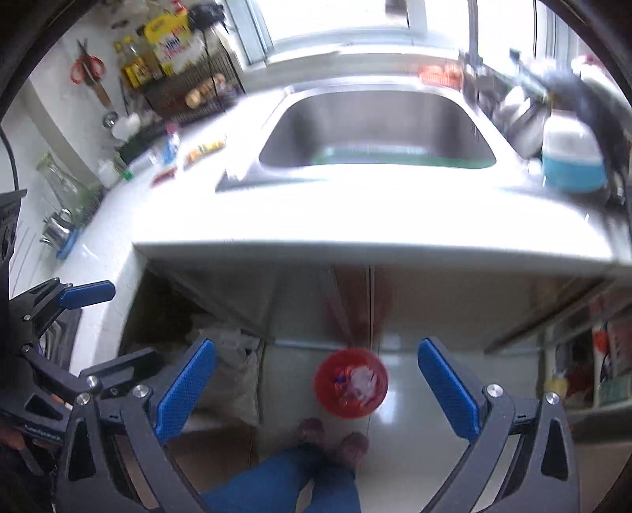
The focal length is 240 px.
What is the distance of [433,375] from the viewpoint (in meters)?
0.088

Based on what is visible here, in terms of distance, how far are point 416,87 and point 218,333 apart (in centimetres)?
85.7

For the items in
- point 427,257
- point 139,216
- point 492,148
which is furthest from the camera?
point 139,216

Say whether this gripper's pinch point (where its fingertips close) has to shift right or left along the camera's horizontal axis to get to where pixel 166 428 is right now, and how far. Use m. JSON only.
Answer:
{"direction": "left", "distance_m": 0.051}

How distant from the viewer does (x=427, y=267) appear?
0.763 feet

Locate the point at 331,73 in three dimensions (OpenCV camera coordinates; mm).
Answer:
(35, -516, 474)

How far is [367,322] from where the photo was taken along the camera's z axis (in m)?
0.536

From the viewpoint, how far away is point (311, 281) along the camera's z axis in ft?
1.145

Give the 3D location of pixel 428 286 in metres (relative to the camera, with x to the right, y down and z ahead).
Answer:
(0.163, 0.024, 0.329)

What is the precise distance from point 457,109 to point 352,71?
288mm

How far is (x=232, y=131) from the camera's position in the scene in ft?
1.328

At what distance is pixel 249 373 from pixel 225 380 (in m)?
0.094

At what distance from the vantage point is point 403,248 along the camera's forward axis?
21.5 cm

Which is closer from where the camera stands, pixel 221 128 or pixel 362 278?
pixel 362 278

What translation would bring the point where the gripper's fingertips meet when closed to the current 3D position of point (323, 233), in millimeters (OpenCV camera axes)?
(4, -72, 100)

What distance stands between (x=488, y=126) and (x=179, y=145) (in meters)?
0.645

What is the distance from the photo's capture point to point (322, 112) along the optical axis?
492 mm

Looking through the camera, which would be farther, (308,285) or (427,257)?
(308,285)

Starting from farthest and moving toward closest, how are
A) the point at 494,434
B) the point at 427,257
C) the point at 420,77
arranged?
the point at 420,77, the point at 427,257, the point at 494,434

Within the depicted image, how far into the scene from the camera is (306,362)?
0.878 metres

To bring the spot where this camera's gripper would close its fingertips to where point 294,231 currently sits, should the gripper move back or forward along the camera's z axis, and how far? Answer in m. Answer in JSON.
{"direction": "forward", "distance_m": 0.108}

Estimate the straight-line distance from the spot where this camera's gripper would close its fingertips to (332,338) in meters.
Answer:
0.658

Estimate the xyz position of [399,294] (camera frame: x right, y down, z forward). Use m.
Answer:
(0.130, 0.039, 0.369)

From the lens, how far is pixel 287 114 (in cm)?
43.2

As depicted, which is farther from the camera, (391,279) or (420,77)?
(420,77)

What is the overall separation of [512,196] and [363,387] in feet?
2.408

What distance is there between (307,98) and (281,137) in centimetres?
15.2
